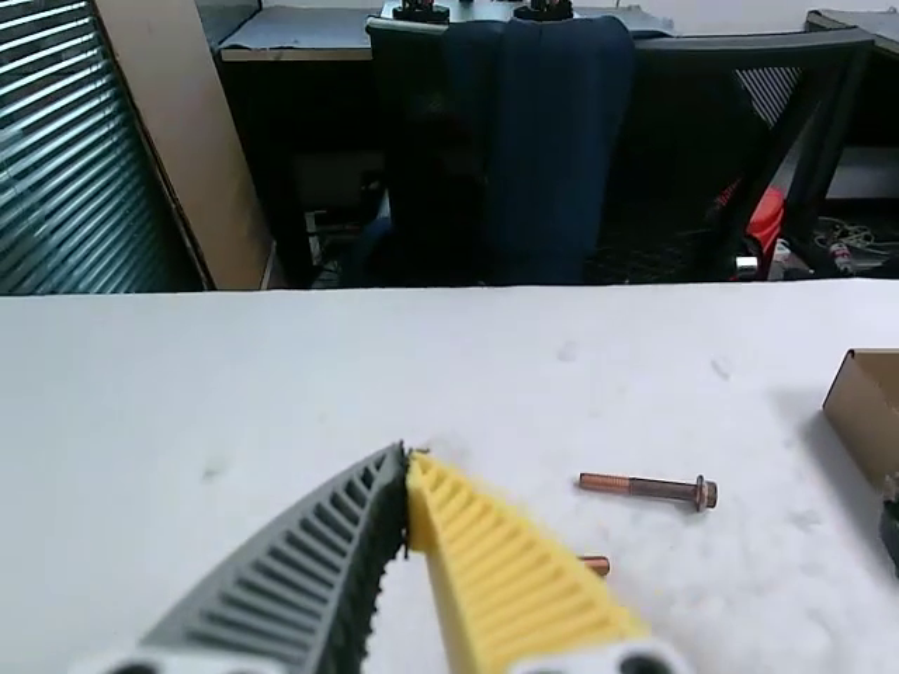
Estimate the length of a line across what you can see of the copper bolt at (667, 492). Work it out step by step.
Actual size ~ 6.3 cm
Endpoints: (594, 491), (716, 493)
Size in pixels = sqrt((716 - 594)**2 + (493 - 491)**2) = 122 px
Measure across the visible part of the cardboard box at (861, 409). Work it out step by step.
Actual size ~ 7.3 cm
Endpoints: (861, 350), (861, 468)
Size in pixels = 468 - 350 = 118 px
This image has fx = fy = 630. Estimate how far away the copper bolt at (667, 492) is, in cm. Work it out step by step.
Distance from the camera = focal length * actual size / size in pixels = 630 * 6.3 / 122 = 32.5 cm
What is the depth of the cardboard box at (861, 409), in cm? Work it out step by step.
Distance from the camera = focal length * actual size / size in pixels = 630 * 7.3 / 118 = 39.0 cm
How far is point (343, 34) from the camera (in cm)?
133.7
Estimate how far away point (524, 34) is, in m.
0.478
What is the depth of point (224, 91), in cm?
124.7
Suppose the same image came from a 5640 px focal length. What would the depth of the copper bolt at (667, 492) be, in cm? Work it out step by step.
Distance from the camera = focal length * actual size / size in pixels = 5640 * 6.3 / 122 = 291.2 cm
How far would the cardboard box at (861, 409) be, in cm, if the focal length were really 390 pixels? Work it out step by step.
Distance from the camera = focal length * actual size / size in pixels = 390 * 7.3 / 118 = 24.1 cm
